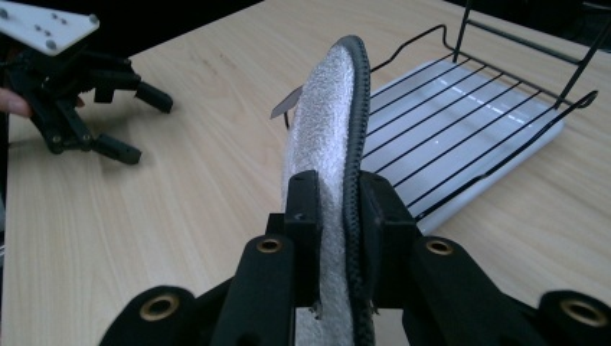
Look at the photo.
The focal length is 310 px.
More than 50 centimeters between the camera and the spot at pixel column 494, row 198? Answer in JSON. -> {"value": false}
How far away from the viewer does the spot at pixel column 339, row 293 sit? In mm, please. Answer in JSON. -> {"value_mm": 83}
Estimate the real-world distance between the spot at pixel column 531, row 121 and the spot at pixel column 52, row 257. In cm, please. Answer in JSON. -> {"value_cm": 42.0}
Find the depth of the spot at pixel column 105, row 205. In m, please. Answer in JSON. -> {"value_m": 0.298}
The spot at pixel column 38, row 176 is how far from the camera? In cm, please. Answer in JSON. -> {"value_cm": 34.3}
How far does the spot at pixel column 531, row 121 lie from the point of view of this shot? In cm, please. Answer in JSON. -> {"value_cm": 25.3}
